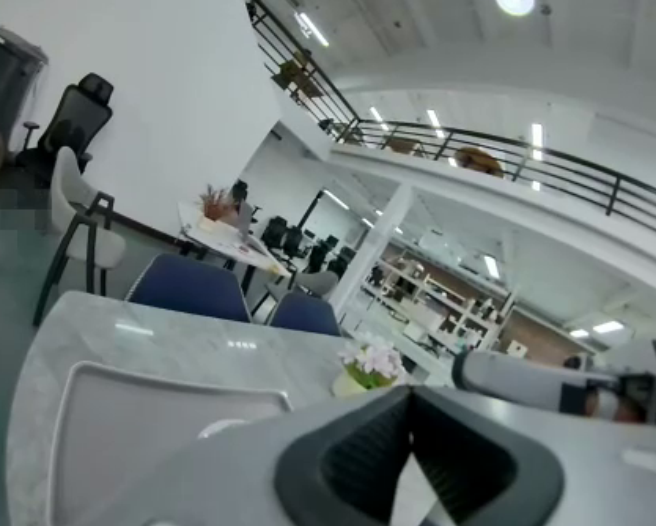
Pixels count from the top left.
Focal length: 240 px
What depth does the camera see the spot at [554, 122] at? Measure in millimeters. Somewhere near 2569 mm.
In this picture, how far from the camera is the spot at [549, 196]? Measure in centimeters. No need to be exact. 188 cm or so.
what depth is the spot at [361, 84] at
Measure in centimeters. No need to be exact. About 573 cm from the camera.
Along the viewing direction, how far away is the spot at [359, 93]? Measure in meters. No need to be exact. Around 6.05 m.
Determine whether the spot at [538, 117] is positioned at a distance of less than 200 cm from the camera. No.
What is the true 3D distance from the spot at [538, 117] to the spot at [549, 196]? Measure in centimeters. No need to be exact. Around 245 cm, point to point.
